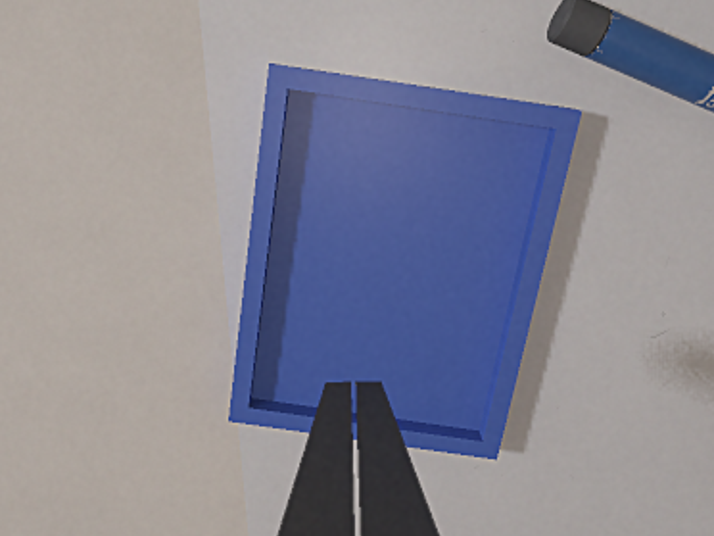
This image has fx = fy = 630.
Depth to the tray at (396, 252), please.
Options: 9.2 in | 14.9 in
9.2 in
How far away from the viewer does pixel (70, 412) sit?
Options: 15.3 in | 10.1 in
10.1 in
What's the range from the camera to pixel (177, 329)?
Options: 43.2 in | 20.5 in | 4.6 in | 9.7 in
9.7 in
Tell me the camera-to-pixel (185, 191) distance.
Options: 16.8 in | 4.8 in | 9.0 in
9.0 in
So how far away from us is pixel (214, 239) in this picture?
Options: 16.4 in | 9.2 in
9.2 in
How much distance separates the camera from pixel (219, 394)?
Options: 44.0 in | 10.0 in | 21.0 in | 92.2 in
10.0 in
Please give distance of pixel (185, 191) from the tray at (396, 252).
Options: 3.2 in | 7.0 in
3.2 in
